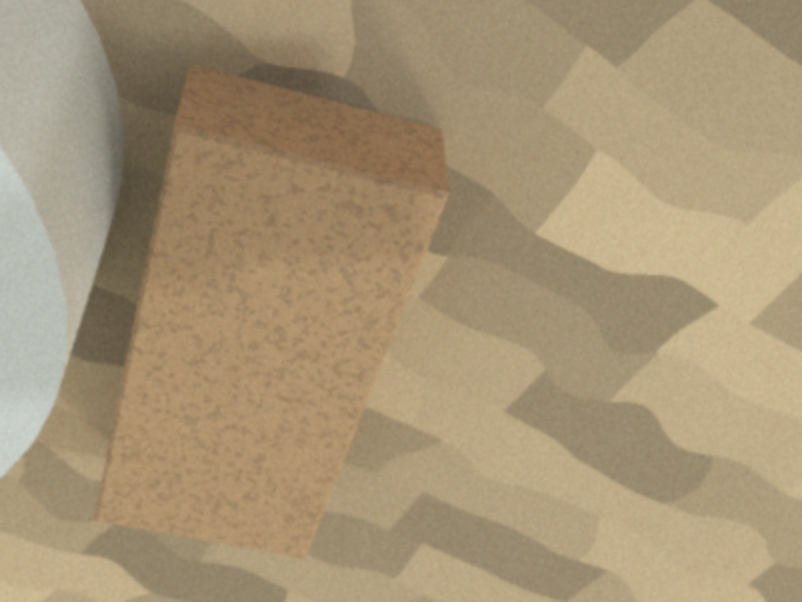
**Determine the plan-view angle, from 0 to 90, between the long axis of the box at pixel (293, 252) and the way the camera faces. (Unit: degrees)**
19°.

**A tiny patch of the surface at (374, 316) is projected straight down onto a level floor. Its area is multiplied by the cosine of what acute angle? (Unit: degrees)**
0°.

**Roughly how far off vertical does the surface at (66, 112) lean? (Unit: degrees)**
0°.

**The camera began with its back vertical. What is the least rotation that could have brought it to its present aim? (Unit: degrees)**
53°.

